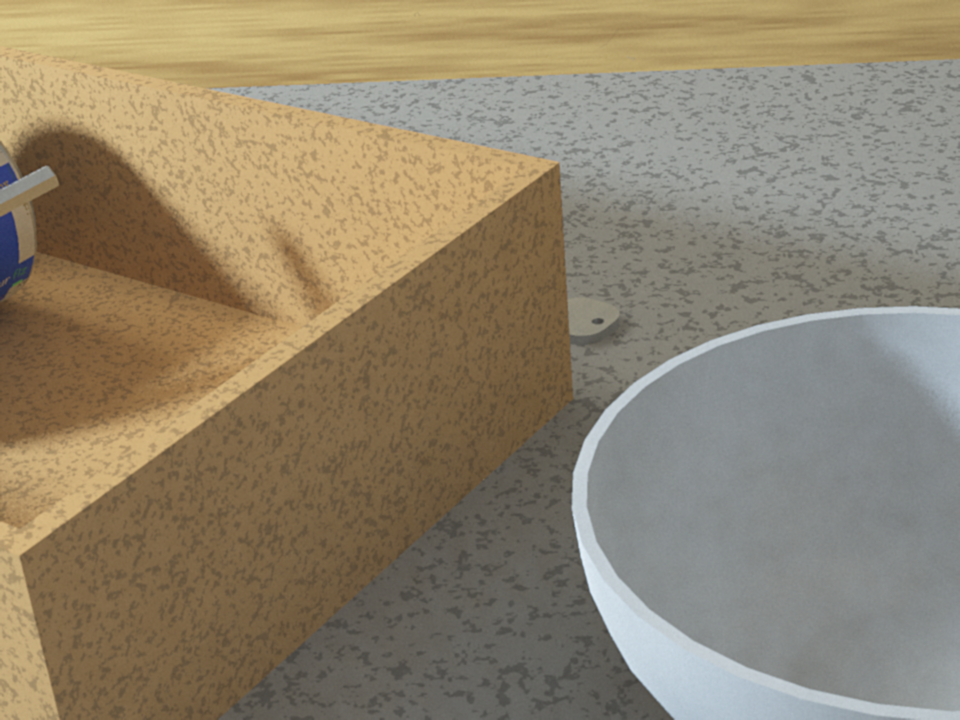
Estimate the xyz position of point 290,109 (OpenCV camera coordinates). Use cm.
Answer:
(-5.6, -7.3, 55.2)

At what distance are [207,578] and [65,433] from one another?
140mm

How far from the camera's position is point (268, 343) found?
58.0 centimetres

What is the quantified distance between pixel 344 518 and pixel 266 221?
143mm

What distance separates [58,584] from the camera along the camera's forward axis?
0.38 meters

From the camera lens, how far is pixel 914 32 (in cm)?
97.6

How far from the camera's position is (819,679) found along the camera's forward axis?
42.6 centimetres

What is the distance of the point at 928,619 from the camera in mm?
441

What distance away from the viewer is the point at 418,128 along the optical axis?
721 mm

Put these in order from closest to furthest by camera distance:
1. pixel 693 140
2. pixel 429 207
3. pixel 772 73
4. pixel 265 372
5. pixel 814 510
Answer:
pixel 265 372 < pixel 814 510 < pixel 429 207 < pixel 693 140 < pixel 772 73

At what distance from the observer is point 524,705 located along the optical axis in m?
0.43

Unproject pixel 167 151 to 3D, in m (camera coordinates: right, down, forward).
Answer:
(-0.097, -0.065, 0.584)

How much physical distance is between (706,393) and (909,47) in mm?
585

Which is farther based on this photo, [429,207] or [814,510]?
[429,207]

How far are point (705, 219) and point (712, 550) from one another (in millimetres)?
214

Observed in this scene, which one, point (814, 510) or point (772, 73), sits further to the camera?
point (772, 73)

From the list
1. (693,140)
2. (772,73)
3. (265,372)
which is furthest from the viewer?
(772,73)

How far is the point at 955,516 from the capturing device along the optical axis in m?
0.46

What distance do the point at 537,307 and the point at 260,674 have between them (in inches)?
5.17

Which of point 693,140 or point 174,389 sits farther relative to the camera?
point 693,140

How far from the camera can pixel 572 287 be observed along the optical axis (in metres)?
0.60

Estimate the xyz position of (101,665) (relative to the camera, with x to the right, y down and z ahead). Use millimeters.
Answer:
(-80, 64, 396)

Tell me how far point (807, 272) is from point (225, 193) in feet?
0.61
